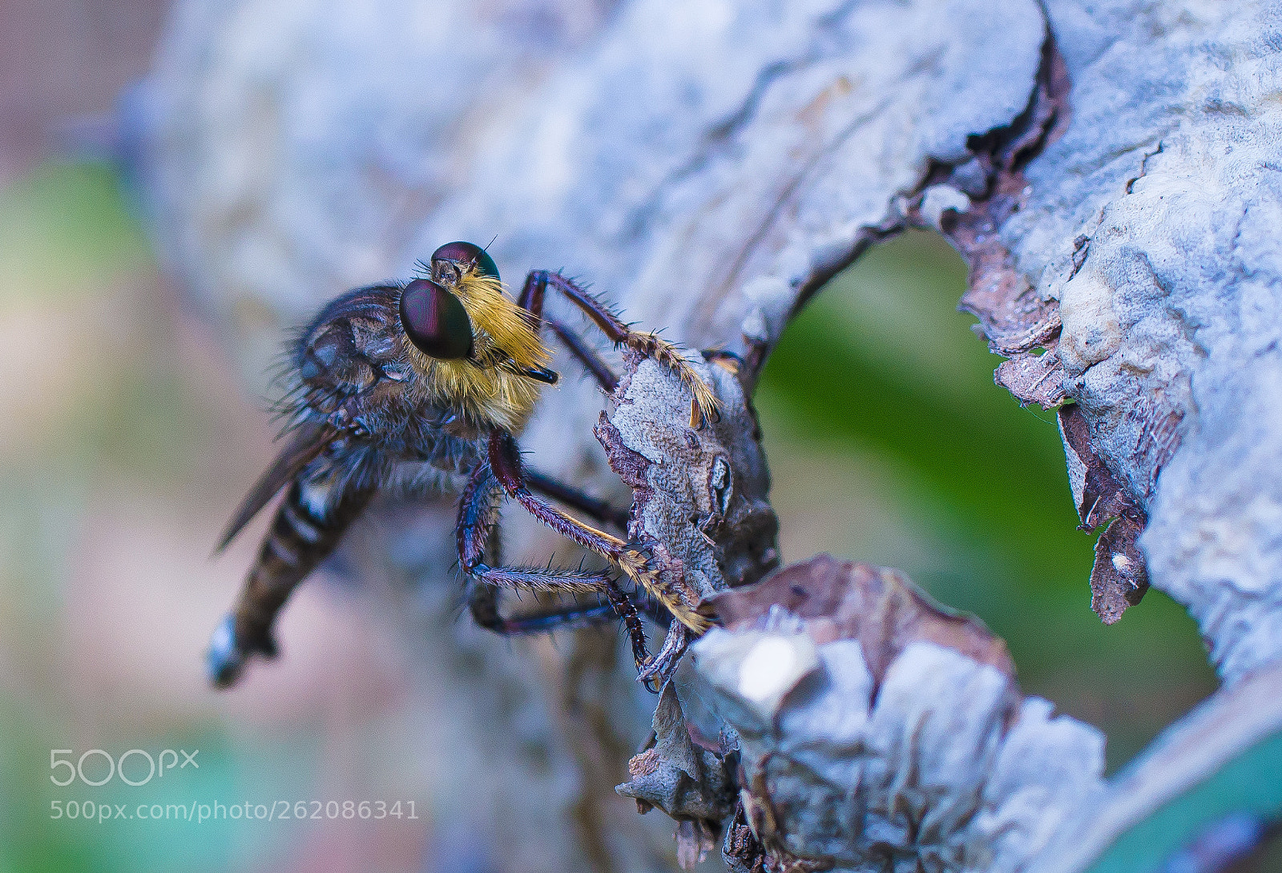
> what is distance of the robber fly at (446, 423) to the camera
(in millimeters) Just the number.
50
